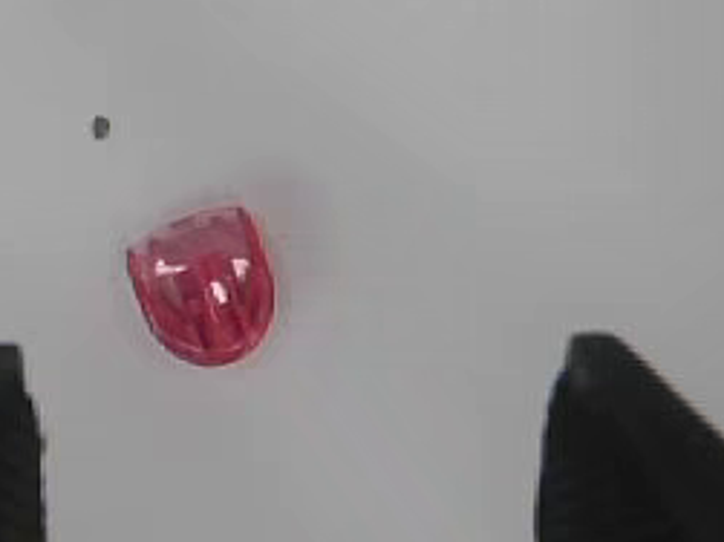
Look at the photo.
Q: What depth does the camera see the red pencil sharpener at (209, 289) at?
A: About 38.0 cm.
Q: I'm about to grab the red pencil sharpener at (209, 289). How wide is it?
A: About 3.7 cm.
